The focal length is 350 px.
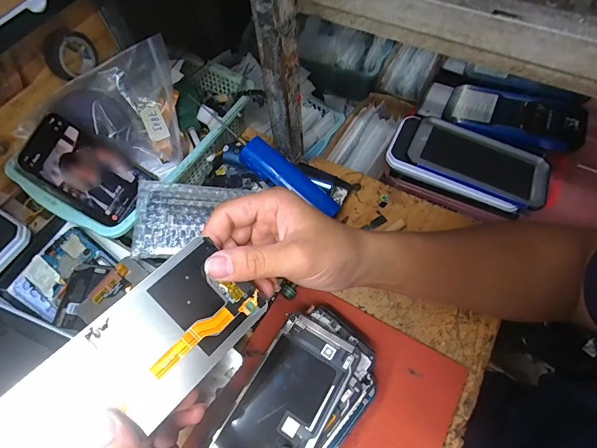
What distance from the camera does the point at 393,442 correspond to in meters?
0.317

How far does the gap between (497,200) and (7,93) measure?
22.74 inches

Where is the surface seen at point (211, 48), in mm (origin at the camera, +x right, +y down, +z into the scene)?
(-181, -365, 721)

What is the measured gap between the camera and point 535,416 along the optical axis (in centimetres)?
40.8

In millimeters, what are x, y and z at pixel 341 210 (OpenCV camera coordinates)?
(55, -17, 438)

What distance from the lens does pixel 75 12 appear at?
1.319 feet

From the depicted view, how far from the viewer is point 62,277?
35.5 centimetres

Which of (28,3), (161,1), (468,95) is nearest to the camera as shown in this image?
(28,3)

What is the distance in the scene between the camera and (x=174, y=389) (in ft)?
0.757

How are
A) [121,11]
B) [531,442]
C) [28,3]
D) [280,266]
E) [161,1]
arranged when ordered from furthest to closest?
[161,1], [121,11], [531,442], [28,3], [280,266]

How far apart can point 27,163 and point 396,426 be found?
0.471 metres

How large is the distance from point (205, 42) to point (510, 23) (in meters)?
0.622

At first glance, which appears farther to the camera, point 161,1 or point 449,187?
point 161,1

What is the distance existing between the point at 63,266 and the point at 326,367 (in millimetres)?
288

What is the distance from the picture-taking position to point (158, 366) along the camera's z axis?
239 mm

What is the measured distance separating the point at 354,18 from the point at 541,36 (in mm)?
143

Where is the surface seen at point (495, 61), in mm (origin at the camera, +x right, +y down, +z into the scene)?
(156, -129, 274)

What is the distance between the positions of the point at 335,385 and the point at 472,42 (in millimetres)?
298

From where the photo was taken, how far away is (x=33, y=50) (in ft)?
1.258

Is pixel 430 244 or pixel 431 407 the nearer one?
pixel 430 244

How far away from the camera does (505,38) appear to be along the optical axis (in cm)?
25.5

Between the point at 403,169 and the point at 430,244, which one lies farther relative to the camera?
the point at 403,169

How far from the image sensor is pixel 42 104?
1.356 feet
